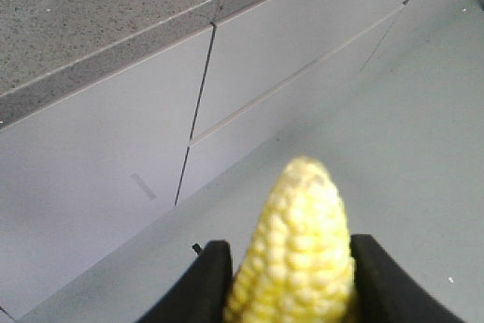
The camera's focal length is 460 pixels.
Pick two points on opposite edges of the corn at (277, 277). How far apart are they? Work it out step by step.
True span ≈ 2.4 cm
Edge pixels: (234, 277), (353, 277)
Span in pixels = 353 - 234 = 119 px
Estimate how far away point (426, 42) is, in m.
1.957
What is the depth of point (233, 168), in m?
1.404
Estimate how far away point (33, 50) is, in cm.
44.4
